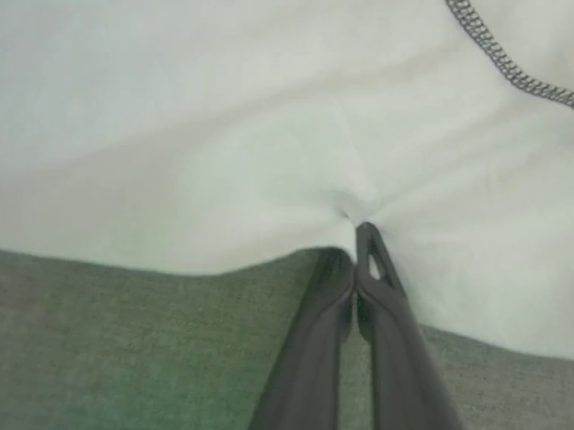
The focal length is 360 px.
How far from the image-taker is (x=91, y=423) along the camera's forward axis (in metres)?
0.093

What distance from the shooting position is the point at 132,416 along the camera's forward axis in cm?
9.2

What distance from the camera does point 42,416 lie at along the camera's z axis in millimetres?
93

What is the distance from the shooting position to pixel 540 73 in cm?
11.6

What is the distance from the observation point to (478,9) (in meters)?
0.120

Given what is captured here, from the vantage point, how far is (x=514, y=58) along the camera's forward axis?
0.117 m

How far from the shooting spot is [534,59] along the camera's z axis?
0.118 m
